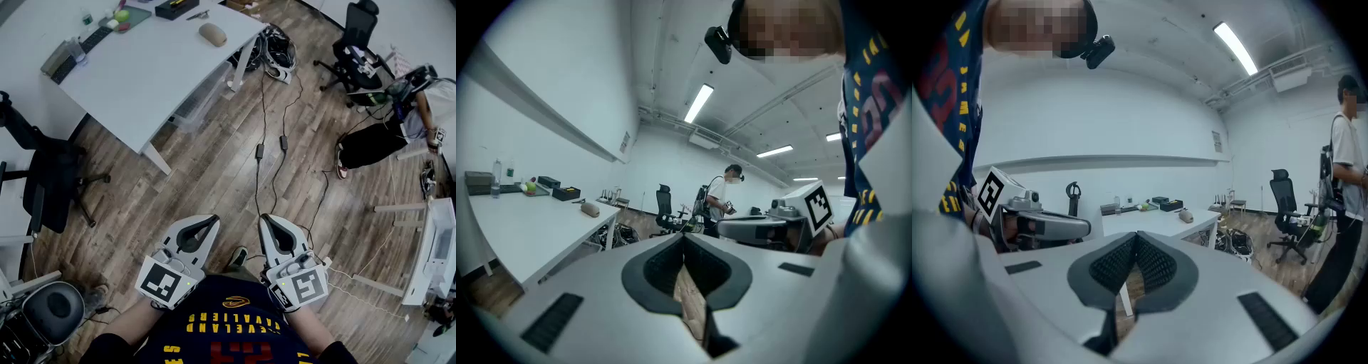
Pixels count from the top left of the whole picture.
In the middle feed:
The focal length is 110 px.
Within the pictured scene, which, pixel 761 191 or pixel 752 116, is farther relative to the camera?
pixel 761 191

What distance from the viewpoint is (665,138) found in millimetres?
3498

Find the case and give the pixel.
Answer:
(590, 210)

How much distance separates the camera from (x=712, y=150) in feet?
12.801

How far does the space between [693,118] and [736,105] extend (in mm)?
1134

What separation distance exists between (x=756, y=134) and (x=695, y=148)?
6.896 ft

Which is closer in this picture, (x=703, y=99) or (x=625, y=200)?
(x=703, y=99)

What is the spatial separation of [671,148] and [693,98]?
175.6 centimetres

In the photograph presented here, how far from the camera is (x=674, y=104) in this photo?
96.32 inches

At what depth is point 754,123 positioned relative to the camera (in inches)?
98.08

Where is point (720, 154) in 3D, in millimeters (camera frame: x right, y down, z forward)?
(1432, -1019, 3976)

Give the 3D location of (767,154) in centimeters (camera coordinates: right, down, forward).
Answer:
(267.7, -83.1, 283.3)

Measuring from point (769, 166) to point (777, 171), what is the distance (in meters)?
0.740

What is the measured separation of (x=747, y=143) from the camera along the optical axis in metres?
3.602

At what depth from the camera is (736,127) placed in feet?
9.099

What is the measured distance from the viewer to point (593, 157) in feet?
5.159

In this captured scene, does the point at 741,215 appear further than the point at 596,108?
Yes

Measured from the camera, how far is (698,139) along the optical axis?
321.4 centimetres
